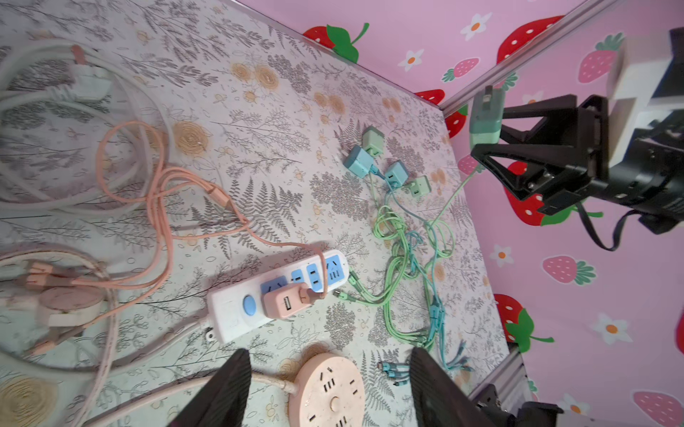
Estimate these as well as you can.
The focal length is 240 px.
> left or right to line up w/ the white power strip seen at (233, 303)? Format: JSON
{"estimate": "left"}
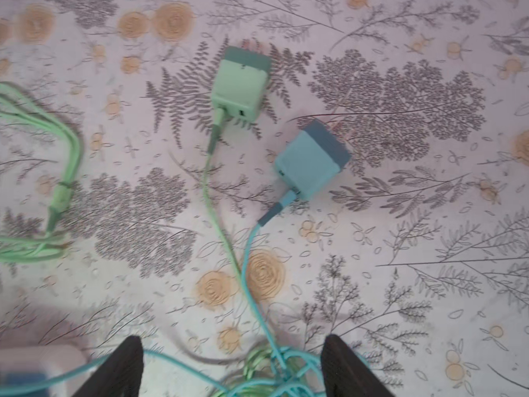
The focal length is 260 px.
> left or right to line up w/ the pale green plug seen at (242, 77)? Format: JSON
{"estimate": "right"}
